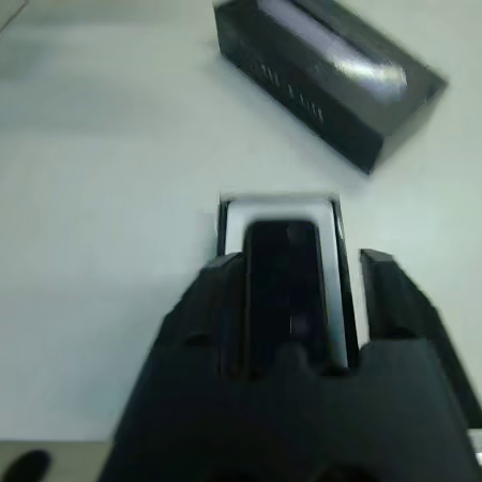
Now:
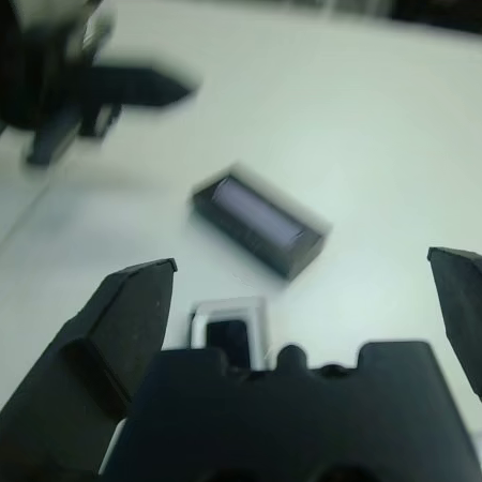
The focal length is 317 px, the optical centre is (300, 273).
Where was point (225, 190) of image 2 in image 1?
[270, 2]
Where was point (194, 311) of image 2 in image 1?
[219, 210]
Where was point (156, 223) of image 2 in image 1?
[163, 69]
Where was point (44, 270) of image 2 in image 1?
[2, 141]
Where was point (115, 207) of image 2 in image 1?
[101, 44]
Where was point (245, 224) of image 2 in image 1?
[305, 62]
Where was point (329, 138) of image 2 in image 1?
out of view
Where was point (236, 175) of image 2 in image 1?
out of view
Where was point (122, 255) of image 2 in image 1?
[112, 119]
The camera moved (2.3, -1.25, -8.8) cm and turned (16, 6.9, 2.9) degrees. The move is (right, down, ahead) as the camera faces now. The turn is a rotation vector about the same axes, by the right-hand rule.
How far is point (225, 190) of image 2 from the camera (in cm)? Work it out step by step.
In image 1: (270, 2)
Lens distortion: small
With the camera's turn undone = (270, 2) rotated by (-16, -6.9, -2.9) degrees = (229, 127)
Shift in y = 127 - 190 = -63 px
Pixels from centre = 127 - 273 = -146 px
Depth = (focal length * move down - pixels from centre * move ahead) / shift = (317 * (-1.25) - (-146) * (-8.8)) / (-63) = (-396.25 - 1284.8) / (-63) = -1681.05 / (-63) = 26.7 cm
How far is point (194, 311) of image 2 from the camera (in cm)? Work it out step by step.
In image 1: (219, 210)
Lens distortion: small
With the camera's turn undone = (219, 210) rotated by (-16, -6.9, -2.9) degrees = (177, 304)
Shift in x = 177 - 194 = -17 px
Pixels from centre = 177 - 300 = -123 px
Depth = (focal length * move right - pixels from centre * move ahead) / shift = (317 * 2.3 - (-123) * (-8.8)) / (-17) = (729.1 - 1082.4) / (-17) = -353.3 / (-17) = 20.8 cm
